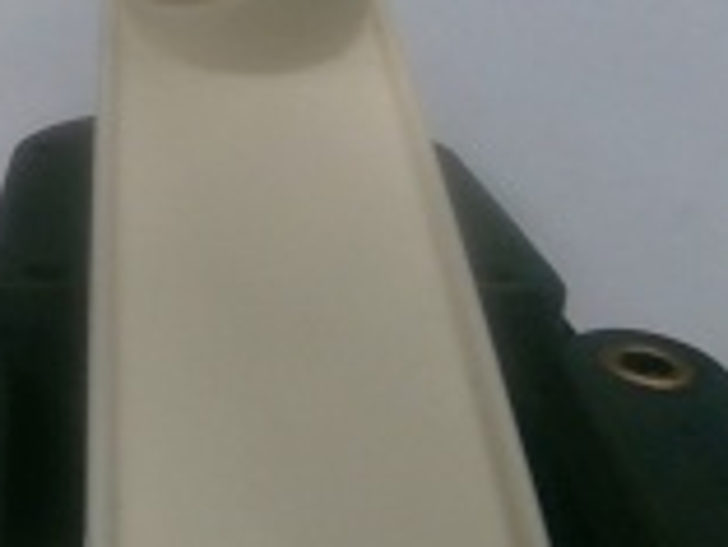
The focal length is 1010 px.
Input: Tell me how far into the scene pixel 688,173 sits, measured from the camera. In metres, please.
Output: 0.220 m
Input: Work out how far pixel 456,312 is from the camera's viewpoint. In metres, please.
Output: 0.083 m
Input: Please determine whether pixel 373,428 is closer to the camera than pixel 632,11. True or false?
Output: true
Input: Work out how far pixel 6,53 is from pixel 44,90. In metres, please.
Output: 0.017 m
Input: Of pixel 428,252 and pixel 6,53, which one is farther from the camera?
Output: pixel 6,53
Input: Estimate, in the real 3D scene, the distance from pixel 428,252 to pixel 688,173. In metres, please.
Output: 0.147 m
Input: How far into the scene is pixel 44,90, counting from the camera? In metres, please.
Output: 0.214 m
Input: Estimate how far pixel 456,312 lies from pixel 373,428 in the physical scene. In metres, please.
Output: 0.013 m
